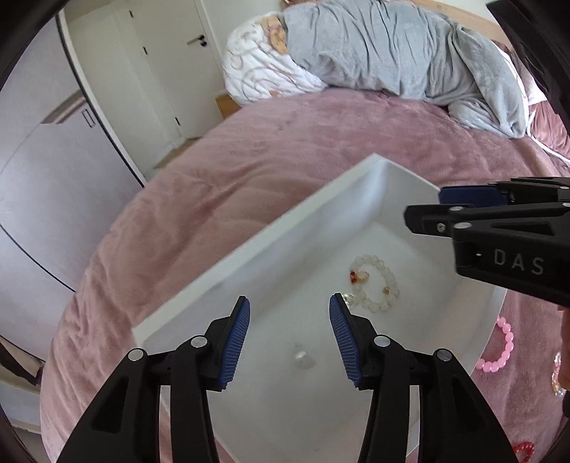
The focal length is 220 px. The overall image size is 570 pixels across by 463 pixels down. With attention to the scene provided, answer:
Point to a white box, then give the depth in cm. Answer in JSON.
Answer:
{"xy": [270, 242], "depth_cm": 16.4}

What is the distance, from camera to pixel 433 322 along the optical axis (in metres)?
0.19

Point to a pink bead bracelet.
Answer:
(501, 350)

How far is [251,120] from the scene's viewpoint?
0.51 meters

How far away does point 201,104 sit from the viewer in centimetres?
160.0

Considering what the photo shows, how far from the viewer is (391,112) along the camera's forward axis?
480 mm

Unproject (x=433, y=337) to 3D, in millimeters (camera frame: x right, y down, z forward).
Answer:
(156, 97, 180)

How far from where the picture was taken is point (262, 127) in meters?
0.48

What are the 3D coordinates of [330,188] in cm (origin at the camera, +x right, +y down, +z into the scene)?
(3.8, -5.1, 18.8)

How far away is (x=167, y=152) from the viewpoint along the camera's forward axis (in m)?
1.97

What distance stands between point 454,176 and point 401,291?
0.859 ft

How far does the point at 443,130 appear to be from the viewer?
39.6cm

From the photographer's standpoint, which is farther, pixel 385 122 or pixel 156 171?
pixel 156 171

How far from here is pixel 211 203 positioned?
1.121 feet

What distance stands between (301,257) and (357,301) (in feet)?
0.27

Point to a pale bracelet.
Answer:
[558,373]

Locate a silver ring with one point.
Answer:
[348, 298]

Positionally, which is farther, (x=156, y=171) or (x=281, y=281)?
(x=156, y=171)

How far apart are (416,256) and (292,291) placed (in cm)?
16.0

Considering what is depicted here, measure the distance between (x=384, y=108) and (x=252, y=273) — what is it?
62.8 cm

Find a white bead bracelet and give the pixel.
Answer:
[375, 282]

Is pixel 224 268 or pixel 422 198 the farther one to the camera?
pixel 422 198
